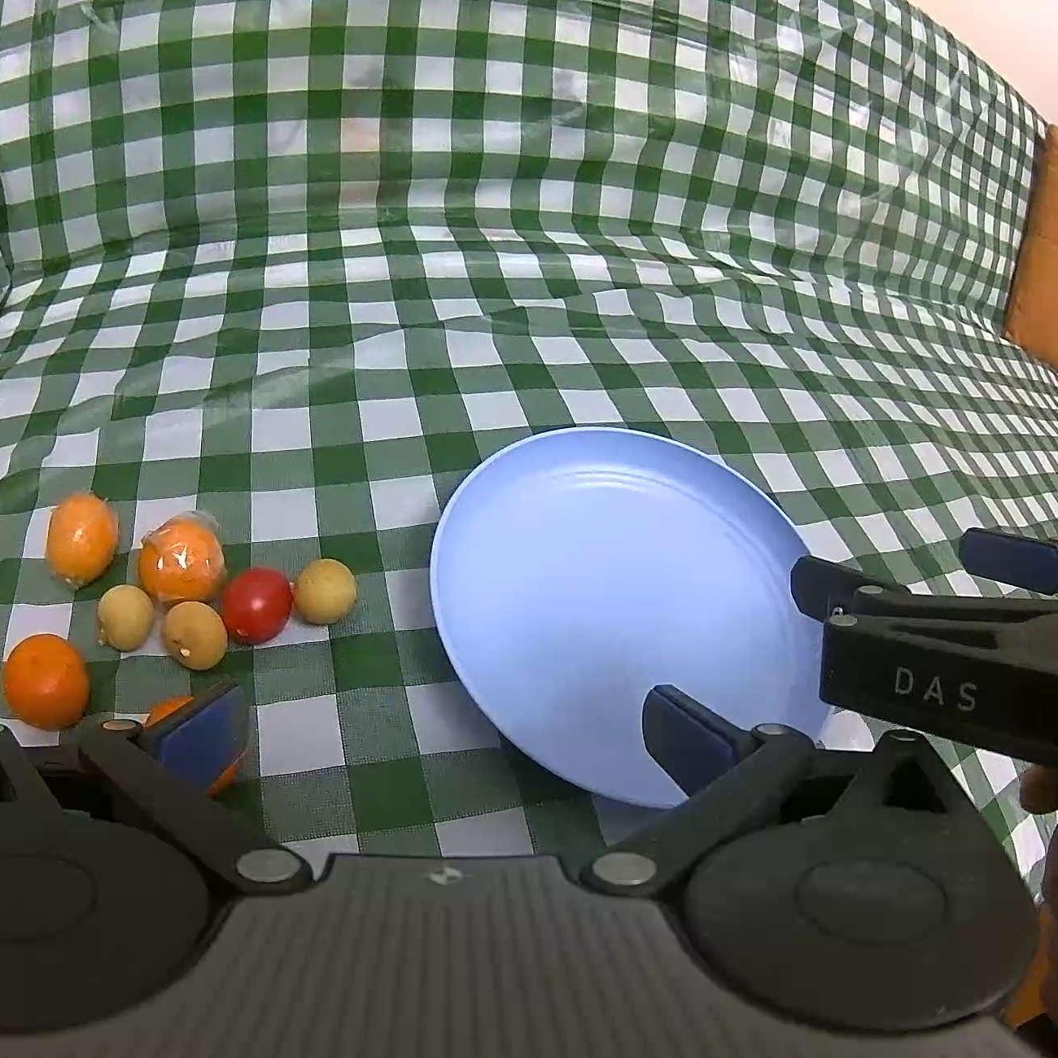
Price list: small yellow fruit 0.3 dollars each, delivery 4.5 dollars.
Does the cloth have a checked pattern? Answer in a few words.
Yes, it's checked.
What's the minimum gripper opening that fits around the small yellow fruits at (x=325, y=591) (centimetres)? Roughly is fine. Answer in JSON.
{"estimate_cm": 3}
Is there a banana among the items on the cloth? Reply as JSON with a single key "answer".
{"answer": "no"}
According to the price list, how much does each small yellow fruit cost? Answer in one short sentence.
Each small yellow fruit costs 0.3 dollars.
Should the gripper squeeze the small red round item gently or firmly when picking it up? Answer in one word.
Gently
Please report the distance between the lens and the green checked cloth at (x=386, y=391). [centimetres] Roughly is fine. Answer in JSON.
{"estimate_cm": 34}
